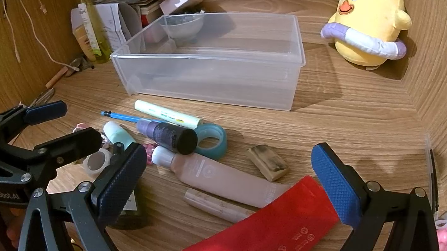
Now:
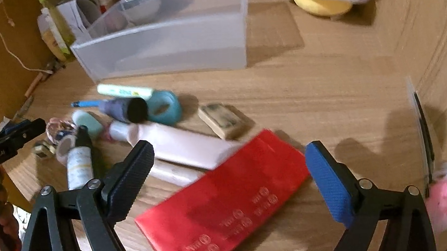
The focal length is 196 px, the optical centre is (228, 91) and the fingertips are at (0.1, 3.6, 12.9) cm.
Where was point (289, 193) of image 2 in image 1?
[323, 233]
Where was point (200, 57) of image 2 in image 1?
[249, 95]
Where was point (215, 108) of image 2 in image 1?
[263, 150]
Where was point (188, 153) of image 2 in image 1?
[237, 190]
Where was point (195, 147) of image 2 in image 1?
[243, 185]
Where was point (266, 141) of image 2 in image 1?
[308, 186]
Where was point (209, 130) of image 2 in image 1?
[255, 170]
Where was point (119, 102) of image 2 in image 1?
[168, 130]
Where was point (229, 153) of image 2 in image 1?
[275, 194]
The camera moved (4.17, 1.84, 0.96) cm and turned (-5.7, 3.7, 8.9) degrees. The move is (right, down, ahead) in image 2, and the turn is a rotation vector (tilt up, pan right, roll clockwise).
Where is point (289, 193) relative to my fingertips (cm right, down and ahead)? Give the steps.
In image 1: (323, 233)
Lens distortion: too large to triangulate
Depth ~ 11.9 cm
Right of the camera ~ 4.3 cm
Down from the camera ~ 7.2 cm
Offset = (right, down, depth) - fingertips = (4.3, 7.2, 11.9) - (0.1, 3.6, 12.9) = (4.2, 3.6, -1.0) cm
Would closing now pinch that exact spot? no
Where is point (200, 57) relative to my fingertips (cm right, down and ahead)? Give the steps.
In image 1: (249, 95)
Lens distortion: small
Without the rotation = (249, 95) rotated by (5.7, -3.7, -8.9) degrees = (235, 73)
Parallax in x = 235 - 200 = 35 px
Pixels from centre = 235 - 228 = 7 px
Depth = (focal length * move right - pixels from centre * move ahead) / parallax = (196 * 4.17 - 7 * 0.96) / 35 = (817.32 - 6.72) / 35 = 810.6 / 35 = 23.2 cm
Right of the camera = (x - centre x) * depth / focal length = (200 - 228) * 23.2 / 196 = -3.3 cm
Down from the camera = (y - centre y) * depth / focal length = (57 - 91) * 23.2 / 196 = -4.0 cm
Offset = (right, down, depth) - fingertips = (-3.3, -4.0, 23.2) - (0.1, 3.6, 12.9) = (-3.4, -7.6, 10.3) cm
Would closing now pinch that exact spot? no
